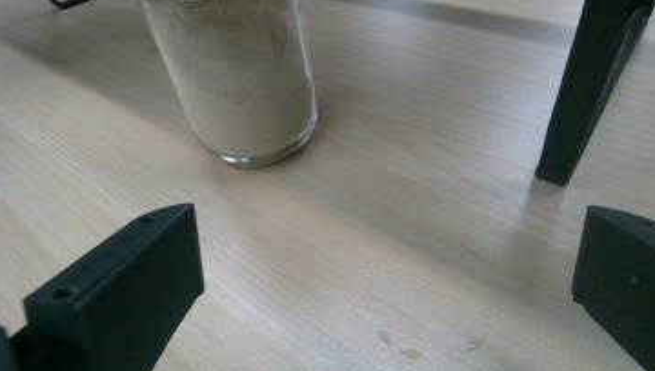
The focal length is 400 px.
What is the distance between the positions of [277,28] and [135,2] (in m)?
0.283

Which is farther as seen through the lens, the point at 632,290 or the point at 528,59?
the point at 528,59

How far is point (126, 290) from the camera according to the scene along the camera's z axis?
2.61 inches

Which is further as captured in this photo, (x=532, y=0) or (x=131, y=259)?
(x=532, y=0)

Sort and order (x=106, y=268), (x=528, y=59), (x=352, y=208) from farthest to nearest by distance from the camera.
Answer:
(x=528, y=59), (x=352, y=208), (x=106, y=268)

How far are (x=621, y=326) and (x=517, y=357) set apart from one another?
0.123ft

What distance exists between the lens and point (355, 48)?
0.245m

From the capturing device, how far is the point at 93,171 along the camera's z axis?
0.611ft

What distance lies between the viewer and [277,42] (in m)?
0.142

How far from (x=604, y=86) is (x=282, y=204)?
0.381ft

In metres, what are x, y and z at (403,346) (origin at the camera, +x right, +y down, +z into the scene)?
(0.022, 0.046, 0.111)

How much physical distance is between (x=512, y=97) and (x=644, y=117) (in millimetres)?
57

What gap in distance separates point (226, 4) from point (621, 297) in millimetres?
130

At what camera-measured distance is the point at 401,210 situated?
147 mm

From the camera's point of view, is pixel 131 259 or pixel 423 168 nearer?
pixel 131 259

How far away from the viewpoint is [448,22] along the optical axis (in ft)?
0.847

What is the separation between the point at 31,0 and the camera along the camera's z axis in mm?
390

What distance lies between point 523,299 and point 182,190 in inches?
5.35

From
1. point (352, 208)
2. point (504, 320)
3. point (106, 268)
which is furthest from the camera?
point (352, 208)

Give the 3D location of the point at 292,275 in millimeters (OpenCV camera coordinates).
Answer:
(-12, 30, 133)

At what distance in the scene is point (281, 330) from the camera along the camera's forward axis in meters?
0.119

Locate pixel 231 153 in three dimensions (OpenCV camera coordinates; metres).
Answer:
(-0.040, -0.013, 0.169)

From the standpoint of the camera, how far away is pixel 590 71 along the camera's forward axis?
0.110 m
